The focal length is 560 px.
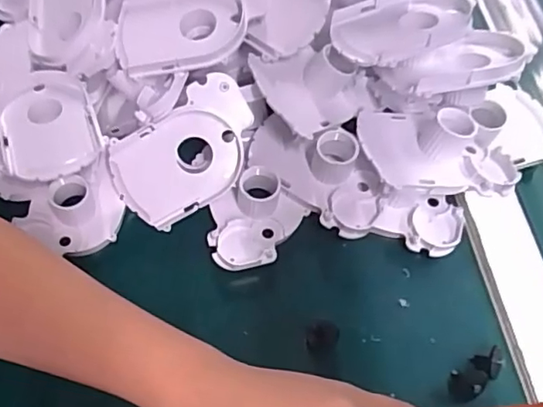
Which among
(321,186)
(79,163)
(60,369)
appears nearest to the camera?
(60,369)

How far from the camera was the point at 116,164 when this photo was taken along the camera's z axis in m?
0.367

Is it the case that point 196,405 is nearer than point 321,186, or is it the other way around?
point 196,405

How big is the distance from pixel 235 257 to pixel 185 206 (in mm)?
50

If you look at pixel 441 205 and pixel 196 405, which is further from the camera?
pixel 441 205

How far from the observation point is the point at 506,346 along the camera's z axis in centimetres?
36.7

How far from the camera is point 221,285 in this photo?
1.233 feet

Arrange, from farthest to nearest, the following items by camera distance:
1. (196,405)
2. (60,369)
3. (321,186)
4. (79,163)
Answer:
(321,186), (79,163), (60,369), (196,405)

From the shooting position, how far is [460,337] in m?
0.368

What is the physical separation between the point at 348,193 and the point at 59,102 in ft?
0.675

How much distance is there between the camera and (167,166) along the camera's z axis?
0.375 m

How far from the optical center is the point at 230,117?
0.369 meters

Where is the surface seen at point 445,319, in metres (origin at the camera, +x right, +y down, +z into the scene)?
(0.109, 0.076, 0.374)

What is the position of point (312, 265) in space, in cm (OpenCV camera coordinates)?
(2.6, 4.3, 38.6)

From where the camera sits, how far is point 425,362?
360mm

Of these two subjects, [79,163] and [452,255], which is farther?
[452,255]

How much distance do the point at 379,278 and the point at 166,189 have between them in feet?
0.505

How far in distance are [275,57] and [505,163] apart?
6.64 inches

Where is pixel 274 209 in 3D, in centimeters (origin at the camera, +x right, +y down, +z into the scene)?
(0.1, 0.5, 38.7)

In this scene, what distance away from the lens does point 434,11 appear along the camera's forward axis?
409 mm

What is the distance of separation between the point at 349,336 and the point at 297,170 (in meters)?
0.116

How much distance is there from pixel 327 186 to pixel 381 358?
0.384ft

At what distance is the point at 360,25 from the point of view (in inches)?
16.08
